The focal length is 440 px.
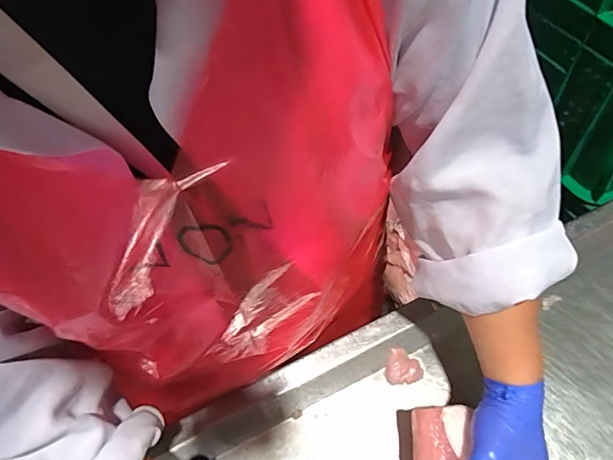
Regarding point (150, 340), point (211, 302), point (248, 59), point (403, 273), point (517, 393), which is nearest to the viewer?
point (248, 59)

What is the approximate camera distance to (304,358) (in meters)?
0.509

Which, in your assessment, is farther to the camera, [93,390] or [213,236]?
[93,390]

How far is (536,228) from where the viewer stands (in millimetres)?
359

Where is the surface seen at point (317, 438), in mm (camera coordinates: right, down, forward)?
(15, 283, 594)

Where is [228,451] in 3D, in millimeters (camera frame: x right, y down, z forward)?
(-86, 244, 480)

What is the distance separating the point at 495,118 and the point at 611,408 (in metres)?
0.374

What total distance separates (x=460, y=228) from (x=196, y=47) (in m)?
0.271

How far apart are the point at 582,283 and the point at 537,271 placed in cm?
26.4

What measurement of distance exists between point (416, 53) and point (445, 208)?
0.138 meters

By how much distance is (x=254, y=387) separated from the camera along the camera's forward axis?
0.499m

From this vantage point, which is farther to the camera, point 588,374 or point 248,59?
point 588,374

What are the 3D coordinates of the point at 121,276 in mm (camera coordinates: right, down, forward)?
(-102, 26, 241)

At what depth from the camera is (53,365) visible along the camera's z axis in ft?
1.115

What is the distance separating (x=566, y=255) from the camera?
36.3 centimetres

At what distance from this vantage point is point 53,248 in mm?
211

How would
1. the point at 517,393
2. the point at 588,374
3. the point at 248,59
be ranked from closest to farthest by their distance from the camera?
the point at 248,59 < the point at 517,393 < the point at 588,374

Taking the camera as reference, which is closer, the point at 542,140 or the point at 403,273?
the point at 542,140

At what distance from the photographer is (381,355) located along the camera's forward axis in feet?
1.684

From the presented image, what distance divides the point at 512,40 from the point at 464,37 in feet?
0.115

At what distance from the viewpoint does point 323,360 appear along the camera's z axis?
20.01 inches

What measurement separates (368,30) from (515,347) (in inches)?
11.12

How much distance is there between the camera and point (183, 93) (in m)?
0.186
